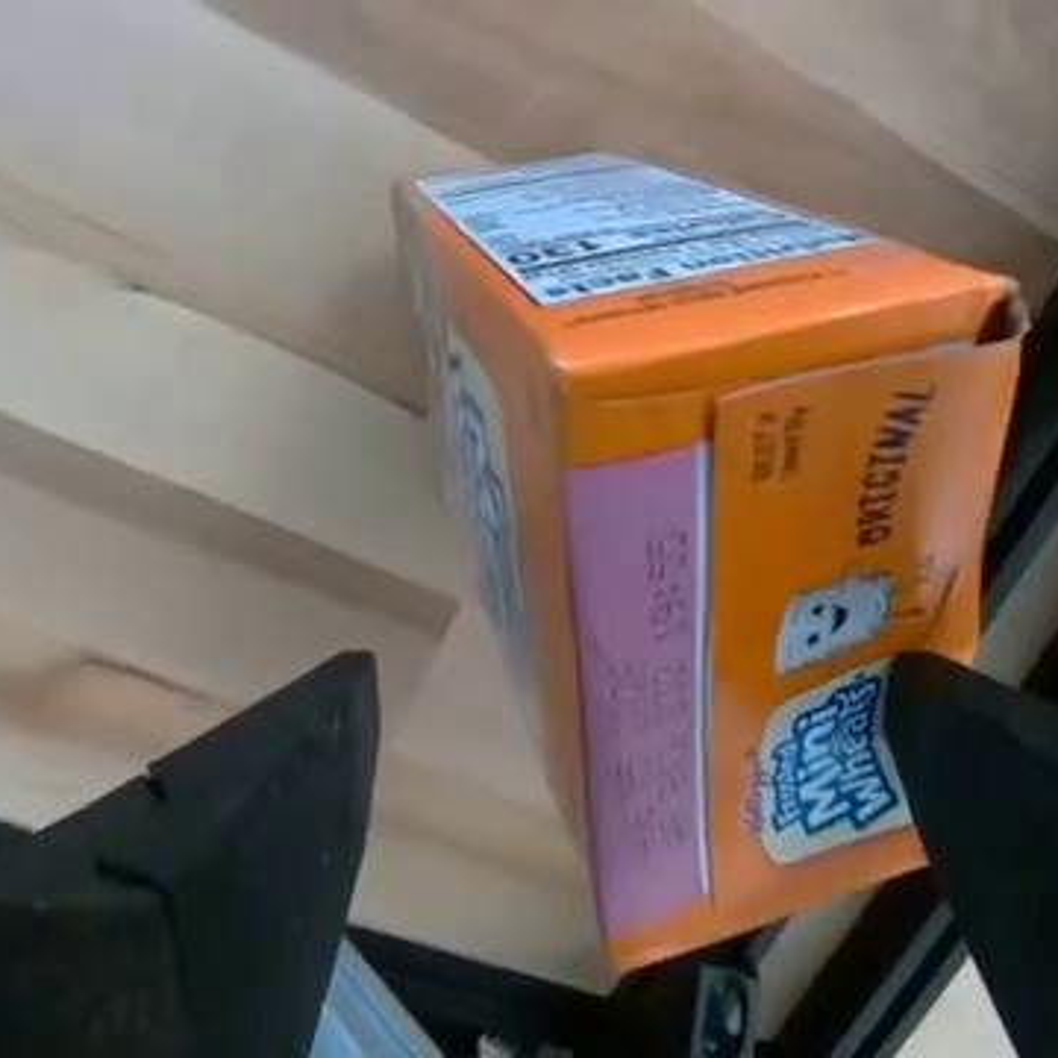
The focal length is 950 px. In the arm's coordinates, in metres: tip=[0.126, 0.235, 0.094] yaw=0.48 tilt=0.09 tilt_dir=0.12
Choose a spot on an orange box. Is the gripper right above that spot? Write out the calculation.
Orange box: at (721, 368)
Spot straight below the gripper: (656, 691)
Gap right in the image ≈ 0.002 m
Gap up in the image ≈ 0.041 m
Image right, in the arm's axes = (cos(yaw), sin(yaw)) = (cos(0.48), sin(0.48)) = (0.887, 0.462)
Image up, in the arm's axes = (-sin(yaw), cos(yaw)) = (-0.462, 0.887)
Move = gap right × image right + gap up × image up = 0.002 × (0.887, 0.462) + 0.041 × (-0.462, 0.887) = (-0.017, 0.037) m
Goal = tip + move = (0.126, 0.235) + (-0.017, 0.037) = (0.109, 0.272) m
Length of the move = √((-0.017)² + 0.037²) = 0.041 m
Lined up (within 0.02 m)? 0.041 ≥ 0.02, so no
